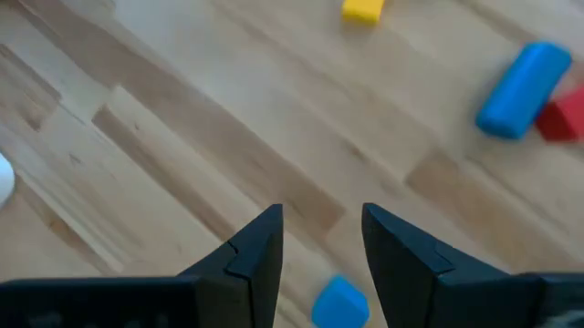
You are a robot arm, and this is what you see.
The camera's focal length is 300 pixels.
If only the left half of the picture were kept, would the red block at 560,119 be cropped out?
yes
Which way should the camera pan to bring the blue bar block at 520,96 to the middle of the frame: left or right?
right
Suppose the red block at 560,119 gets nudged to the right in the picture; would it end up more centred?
no
